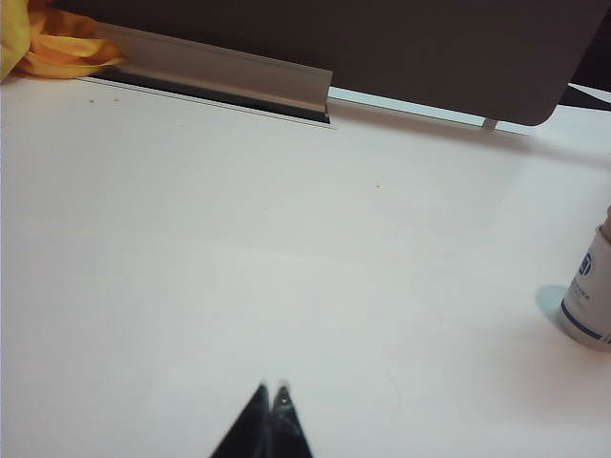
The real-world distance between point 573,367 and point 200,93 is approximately 57.4 cm.
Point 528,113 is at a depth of 78.1 cm.
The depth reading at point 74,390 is 22.8 cm.
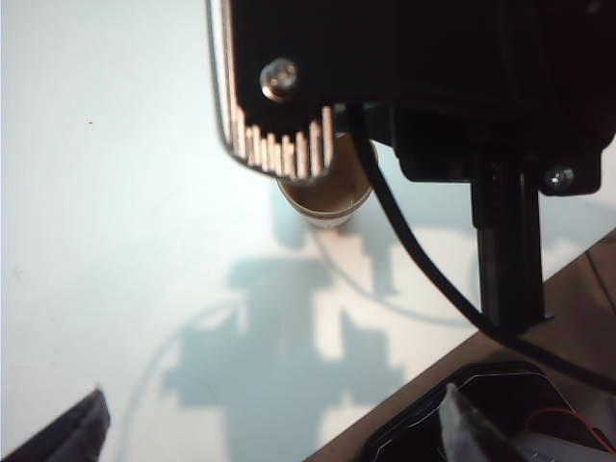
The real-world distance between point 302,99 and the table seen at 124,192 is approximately 38.3 cm.
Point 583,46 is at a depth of 10.2 cm.
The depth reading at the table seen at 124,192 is 42.4 cm.
